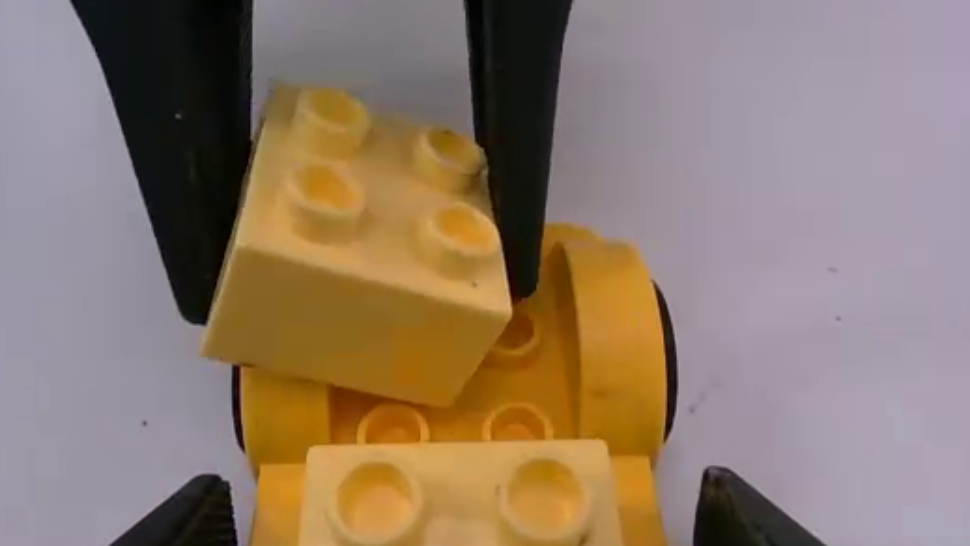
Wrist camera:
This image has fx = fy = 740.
claw alignment to the paler yellow block at (365,283) (centimetres) = left 1.1; up 3.4
